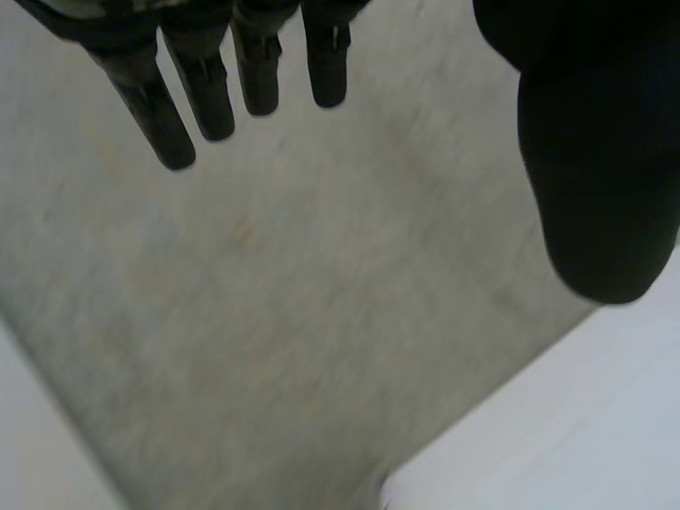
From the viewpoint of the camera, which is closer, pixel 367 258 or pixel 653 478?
pixel 653 478

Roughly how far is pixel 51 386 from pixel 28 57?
1.448 feet

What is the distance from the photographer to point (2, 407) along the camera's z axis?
0.47m

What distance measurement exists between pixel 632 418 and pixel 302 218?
1.511 ft

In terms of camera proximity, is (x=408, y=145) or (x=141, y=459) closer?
(x=141, y=459)

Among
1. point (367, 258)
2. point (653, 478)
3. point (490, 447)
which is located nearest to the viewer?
point (653, 478)

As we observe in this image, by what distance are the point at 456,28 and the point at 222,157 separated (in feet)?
1.45

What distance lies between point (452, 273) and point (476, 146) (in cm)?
21.3

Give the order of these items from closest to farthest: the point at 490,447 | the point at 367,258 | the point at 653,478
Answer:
the point at 653,478, the point at 490,447, the point at 367,258

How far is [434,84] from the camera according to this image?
671mm

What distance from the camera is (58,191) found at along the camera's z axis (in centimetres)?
55.5

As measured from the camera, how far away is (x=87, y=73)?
0.57 m

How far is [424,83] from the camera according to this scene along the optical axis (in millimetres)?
668

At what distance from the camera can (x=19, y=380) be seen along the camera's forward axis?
51.2cm

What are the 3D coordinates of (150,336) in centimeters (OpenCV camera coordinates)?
(-25.8, 10.5, 56.1)

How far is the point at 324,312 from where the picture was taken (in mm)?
607

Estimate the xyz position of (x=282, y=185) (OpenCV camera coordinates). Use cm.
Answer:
(-8.6, -10.7, 61.2)

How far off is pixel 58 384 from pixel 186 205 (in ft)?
0.93

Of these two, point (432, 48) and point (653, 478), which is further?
point (432, 48)

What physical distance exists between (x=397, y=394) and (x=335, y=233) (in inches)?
10.09

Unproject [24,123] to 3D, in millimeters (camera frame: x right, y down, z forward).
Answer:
(-424, -181, 554)

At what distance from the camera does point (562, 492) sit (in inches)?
15.46

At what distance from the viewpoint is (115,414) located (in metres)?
0.55
